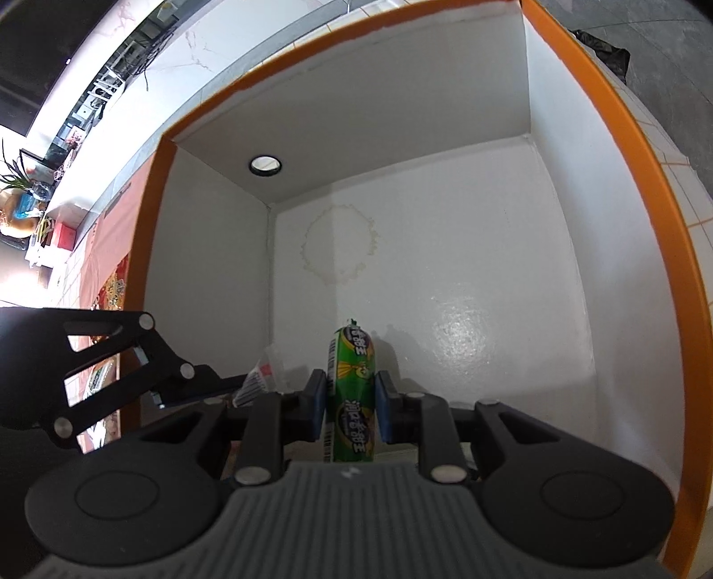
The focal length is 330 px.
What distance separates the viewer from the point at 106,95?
118.8cm

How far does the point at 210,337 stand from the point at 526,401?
184mm

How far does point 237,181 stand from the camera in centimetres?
22.1

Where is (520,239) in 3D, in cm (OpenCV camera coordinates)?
(9.9, -3.6, 17.8)

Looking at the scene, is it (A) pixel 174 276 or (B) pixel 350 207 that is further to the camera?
(B) pixel 350 207

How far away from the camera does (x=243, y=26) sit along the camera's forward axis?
1.056 m

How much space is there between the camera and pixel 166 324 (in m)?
0.157

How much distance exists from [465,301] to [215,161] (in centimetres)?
18.2

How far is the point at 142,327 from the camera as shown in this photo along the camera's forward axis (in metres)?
0.116

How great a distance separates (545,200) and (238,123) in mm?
189

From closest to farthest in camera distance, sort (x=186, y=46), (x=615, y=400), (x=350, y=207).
(x=615, y=400), (x=350, y=207), (x=186, y=46)

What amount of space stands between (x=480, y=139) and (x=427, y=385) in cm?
16.1

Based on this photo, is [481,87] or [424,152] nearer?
[481,87]

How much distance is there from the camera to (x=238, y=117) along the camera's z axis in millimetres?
163

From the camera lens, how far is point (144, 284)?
0.487ft

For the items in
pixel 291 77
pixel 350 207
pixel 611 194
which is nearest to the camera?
pixel 611 194

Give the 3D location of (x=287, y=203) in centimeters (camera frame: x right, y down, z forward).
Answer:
(-5.1, -7.6, 25.5)

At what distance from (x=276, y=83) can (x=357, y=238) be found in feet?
0.381

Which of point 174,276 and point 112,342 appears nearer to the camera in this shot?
point 112,342

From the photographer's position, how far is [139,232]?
14.9cm

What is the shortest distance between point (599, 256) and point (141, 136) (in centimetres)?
197.3

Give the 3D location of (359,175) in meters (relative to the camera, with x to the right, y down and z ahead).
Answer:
(0.005, -0.091, 0.232)

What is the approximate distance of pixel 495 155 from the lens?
0.626 feet
